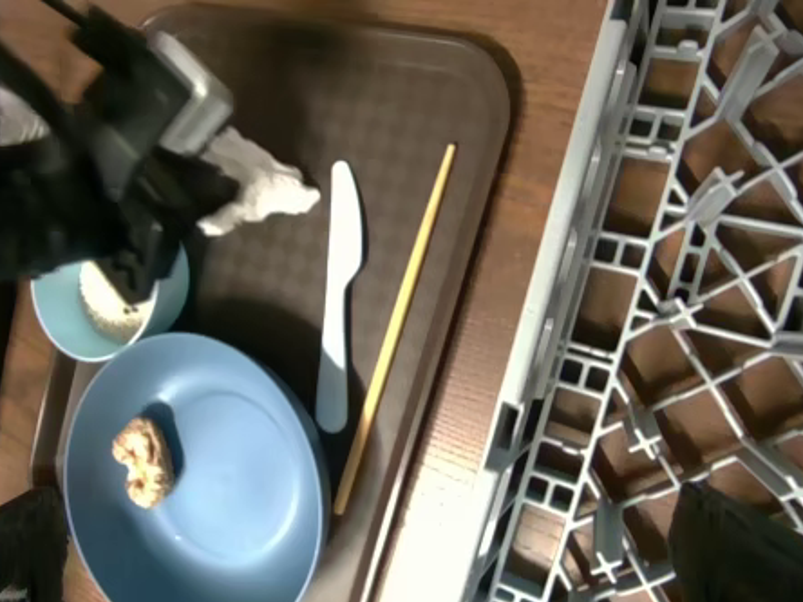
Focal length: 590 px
Prompt: If the gripper needs to reach the light blue cup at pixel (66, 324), does it go right or left from the camera's viewpoint? Answer in JSON.
Response: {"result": "left"}

Prompt: Which way does the rice travel if it's shoved inward, toward the photo's middle, right or left? Answer in JSON.
Response: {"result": "right"}

